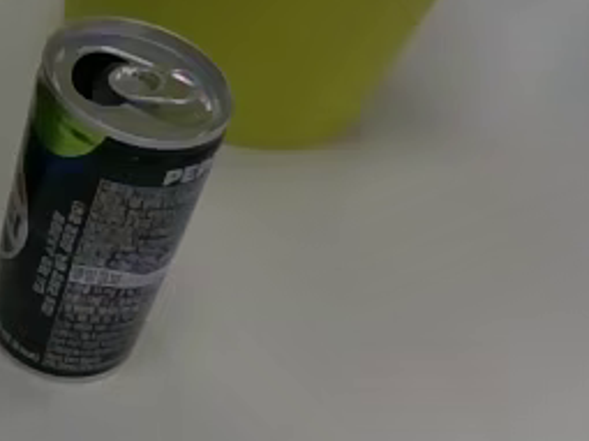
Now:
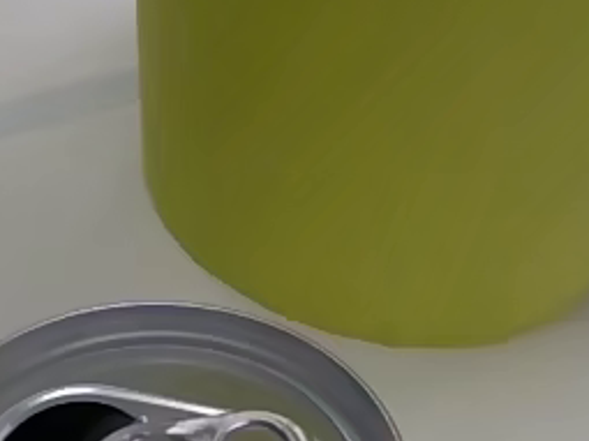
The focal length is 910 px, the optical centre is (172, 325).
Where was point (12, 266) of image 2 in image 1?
out of view
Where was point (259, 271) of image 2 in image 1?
hidden
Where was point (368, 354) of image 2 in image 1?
hidden
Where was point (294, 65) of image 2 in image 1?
out of view
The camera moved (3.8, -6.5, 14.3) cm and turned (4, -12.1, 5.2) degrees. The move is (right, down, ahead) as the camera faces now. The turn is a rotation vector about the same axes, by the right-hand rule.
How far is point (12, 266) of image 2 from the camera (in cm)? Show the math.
In image 1: out of view, so can't triangulate
Depth ≈ 26.9 cm
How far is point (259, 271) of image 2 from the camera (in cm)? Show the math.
In image 1: hidden, so can't triangulate
Depth ≈ 25.7 cm
